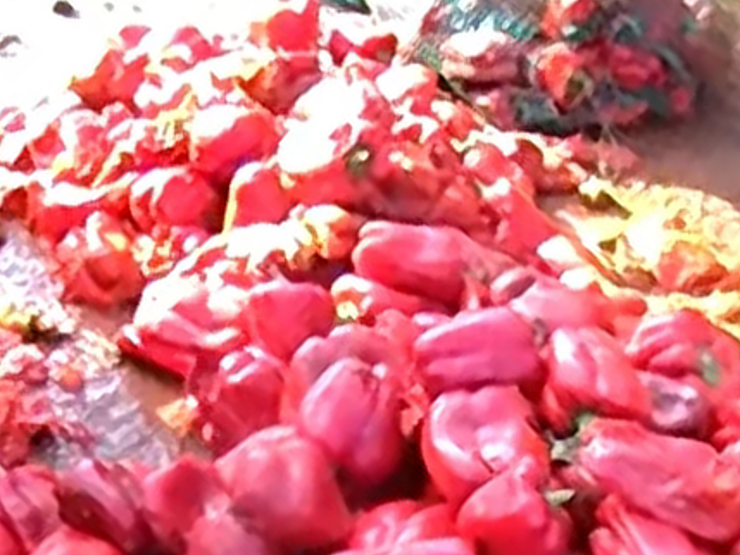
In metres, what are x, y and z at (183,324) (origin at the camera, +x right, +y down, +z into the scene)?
(-0.137, 0.035, 0.950)

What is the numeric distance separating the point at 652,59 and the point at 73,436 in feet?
2.088

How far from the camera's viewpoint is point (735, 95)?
131.5cm

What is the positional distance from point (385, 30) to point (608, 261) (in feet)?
1.097

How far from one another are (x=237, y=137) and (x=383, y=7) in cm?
31.6

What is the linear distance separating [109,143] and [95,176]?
0.100 ft

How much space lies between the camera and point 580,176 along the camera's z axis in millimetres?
1228

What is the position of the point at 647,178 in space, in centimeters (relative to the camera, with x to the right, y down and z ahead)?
(26.2, -9.4, 124.3)

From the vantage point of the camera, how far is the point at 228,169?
1055 millimetres

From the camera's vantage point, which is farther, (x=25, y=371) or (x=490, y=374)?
(x=25, y=371)

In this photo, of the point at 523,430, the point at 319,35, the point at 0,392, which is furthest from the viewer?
the point at 319,35

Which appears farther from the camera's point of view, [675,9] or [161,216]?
[675,9]

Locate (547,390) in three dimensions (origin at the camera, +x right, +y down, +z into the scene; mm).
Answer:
(103, 65, 758)

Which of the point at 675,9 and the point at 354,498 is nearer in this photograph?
the point at 354,498

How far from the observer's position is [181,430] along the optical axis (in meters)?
0.986

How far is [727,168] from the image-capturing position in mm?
1259

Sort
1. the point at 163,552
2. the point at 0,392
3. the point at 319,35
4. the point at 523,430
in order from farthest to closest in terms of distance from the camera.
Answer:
the point at 319,35 > the point at 0,392 > the point at 163,552 > the point at 523,430

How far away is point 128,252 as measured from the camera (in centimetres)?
106.6

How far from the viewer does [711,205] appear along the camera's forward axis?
4.015 ft

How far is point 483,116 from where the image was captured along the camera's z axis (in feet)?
4.108

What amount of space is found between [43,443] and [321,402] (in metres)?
0.281

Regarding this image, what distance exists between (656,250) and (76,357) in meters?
0.516

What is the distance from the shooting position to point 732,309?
113.4cm
